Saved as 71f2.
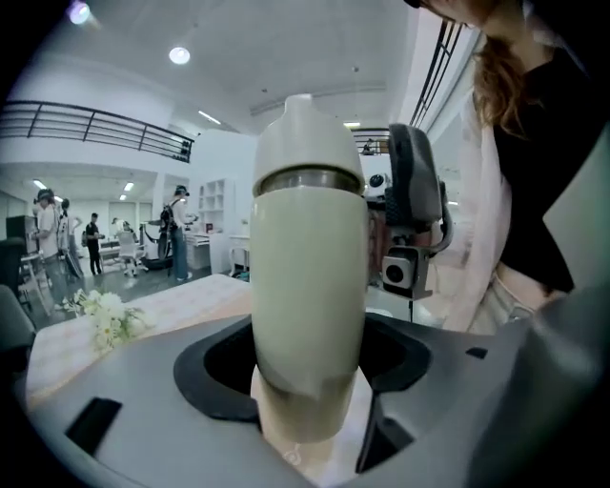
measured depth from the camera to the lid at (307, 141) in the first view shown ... 0.111 meters
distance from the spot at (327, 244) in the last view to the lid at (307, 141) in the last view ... 0.093 meters
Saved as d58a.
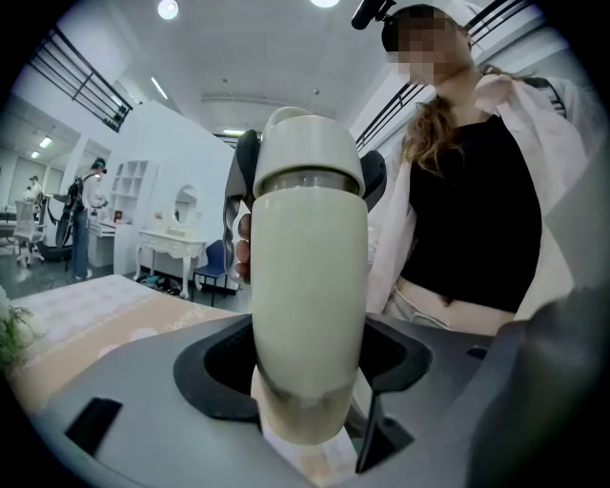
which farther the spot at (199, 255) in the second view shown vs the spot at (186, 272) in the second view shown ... the spot at (199, 255) in the second view shown
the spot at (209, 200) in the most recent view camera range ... 1.945 meters
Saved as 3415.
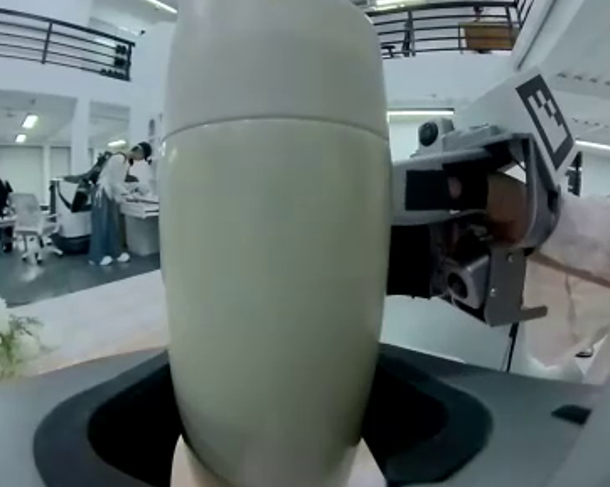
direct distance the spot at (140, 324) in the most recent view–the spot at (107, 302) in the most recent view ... 0.123 meters
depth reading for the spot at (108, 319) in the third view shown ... 0.367 meters
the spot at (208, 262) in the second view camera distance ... 1.905 meters
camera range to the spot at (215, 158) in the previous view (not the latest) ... 1.924 meters
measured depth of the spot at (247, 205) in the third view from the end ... 2.647 meters
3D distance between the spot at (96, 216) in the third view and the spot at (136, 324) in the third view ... 2.892 meters
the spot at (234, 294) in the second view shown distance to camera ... 2.072 meters
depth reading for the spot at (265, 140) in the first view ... 0.116 meters
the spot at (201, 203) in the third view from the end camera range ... 2.882 meters
